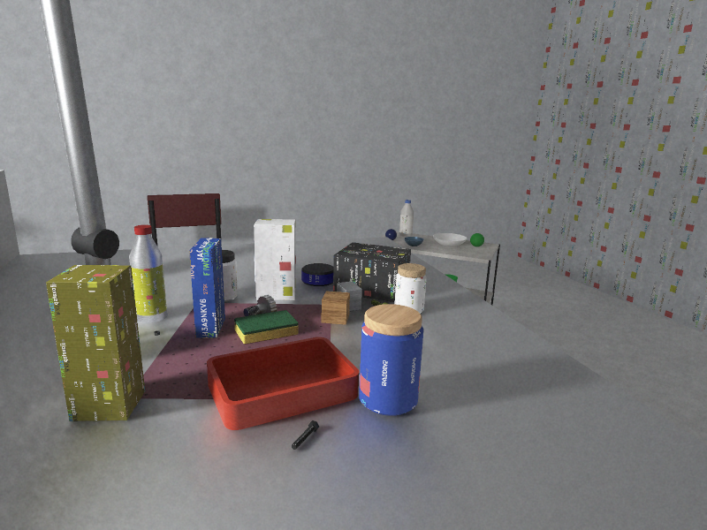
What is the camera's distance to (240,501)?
51.6 centimetres

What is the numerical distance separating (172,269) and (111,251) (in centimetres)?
17.8

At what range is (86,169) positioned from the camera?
40.53 inches

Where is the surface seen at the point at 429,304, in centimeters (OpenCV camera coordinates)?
(17.1, 8.8, 107.8)

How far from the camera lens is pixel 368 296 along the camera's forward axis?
3.611 feet

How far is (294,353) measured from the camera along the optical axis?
793mm

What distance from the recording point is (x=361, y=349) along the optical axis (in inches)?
26.45

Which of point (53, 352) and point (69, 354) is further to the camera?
point (53, 352)

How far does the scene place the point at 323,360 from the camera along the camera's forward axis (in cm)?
80.8

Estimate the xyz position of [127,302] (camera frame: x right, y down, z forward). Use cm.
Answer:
(-30.0, 5.0, 64.0)

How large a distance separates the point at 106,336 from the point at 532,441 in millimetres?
561

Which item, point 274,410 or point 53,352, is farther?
point 53,352

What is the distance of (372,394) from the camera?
66.4cm

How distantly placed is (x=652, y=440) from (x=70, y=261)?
1.351m

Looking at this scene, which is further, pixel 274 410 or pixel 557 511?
pixel 274 410

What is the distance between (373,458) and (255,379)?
0.244 meters

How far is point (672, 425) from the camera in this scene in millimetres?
670
